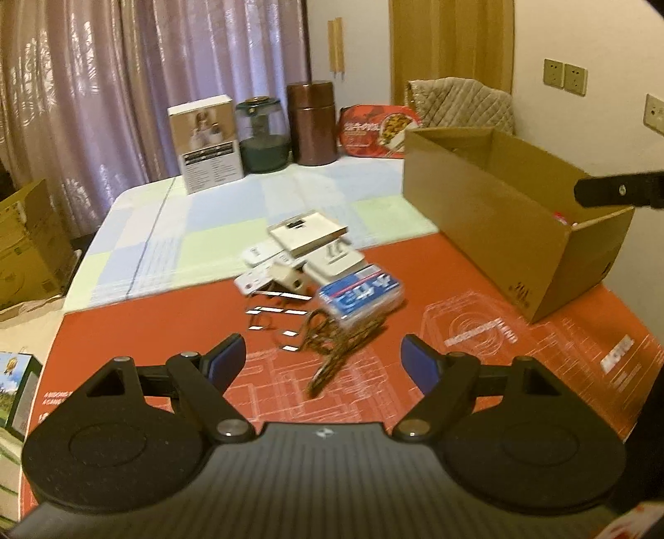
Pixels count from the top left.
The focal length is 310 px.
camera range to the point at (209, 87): 123.5 centimeters
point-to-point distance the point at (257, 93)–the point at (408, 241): 125.4 centimeters
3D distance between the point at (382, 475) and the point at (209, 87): 158.0 centimeters
